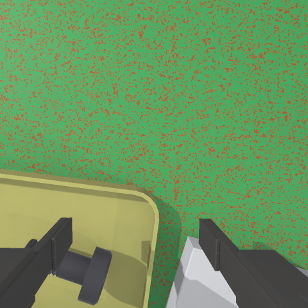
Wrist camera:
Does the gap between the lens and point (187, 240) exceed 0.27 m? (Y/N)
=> N
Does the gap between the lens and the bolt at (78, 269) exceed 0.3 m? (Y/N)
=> N
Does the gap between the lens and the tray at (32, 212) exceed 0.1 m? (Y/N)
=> Y
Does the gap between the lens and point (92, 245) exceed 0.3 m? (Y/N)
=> N
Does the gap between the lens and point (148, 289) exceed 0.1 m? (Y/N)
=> Y
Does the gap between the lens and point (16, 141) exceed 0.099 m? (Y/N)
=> Y
